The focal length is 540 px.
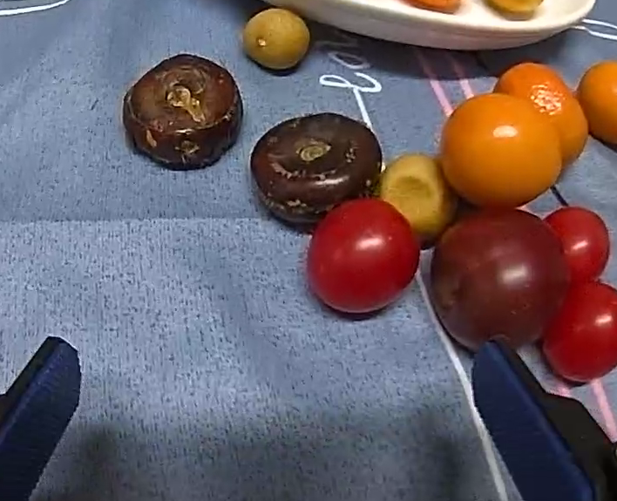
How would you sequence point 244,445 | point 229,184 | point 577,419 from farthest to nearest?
point 229,184 > point 244,445 > point 577,419

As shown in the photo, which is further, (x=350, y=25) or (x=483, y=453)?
(x=350, y=25)

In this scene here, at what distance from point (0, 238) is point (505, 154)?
154 millimetres

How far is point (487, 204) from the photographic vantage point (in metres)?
0.147

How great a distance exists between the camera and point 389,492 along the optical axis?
129 millimetres

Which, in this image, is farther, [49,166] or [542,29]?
[542,29]

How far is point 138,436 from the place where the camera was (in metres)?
0.129

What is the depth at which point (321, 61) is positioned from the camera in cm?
21.6

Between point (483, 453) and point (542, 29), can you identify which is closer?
point (483, 453)

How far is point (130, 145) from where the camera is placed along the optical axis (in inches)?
7.12

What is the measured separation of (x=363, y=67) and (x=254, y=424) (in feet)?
0.503

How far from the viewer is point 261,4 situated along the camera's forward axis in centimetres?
23.3

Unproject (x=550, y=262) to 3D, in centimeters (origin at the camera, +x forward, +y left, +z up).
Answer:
(13.8, -6.7, -0.4)

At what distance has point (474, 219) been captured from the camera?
0.143m

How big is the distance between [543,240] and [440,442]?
0.203 feet

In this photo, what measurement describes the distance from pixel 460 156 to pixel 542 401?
76mm

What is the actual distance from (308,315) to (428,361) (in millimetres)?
37

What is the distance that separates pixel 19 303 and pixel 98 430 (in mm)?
46

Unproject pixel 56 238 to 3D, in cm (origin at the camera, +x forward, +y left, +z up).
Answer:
(15.5, 7.9, 0.3)

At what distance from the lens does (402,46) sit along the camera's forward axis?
0.231m

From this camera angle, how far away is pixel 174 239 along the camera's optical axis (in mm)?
162

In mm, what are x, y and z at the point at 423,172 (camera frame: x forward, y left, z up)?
(159, -35, 23)

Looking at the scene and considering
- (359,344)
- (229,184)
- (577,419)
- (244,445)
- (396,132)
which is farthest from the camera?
(396,132)
